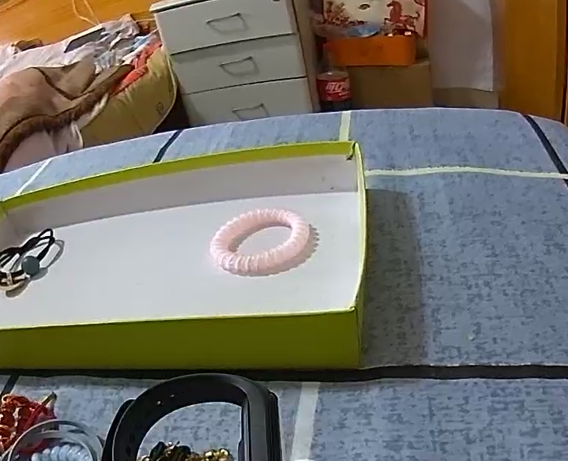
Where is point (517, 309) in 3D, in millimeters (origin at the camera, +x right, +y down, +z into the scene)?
(105, 30, 199)

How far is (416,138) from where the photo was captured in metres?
0.354

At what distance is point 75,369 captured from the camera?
0.213m

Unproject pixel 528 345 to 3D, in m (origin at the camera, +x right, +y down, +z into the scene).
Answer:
(0.103, 0.042, 0.181)

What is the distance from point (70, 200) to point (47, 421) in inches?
7.79

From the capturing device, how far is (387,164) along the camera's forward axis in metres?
0.328

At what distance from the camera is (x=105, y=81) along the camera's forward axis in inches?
48.49

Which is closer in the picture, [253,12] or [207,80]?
[253,12]

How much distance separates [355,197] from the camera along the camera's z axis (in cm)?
29.8

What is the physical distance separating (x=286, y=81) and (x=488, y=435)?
1327 millimetres

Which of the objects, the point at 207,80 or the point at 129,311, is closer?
the point at 129,311

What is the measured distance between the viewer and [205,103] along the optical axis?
4.725 feet

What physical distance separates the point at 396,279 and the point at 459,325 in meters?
0.042

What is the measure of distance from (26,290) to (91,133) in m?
0.873

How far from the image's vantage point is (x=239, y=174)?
1.022 ft

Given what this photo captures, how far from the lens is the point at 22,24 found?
1724mm

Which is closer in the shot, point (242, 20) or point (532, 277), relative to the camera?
point (532, 277)

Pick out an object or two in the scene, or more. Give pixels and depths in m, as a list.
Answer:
- black headband (183, 448): 0.156 m
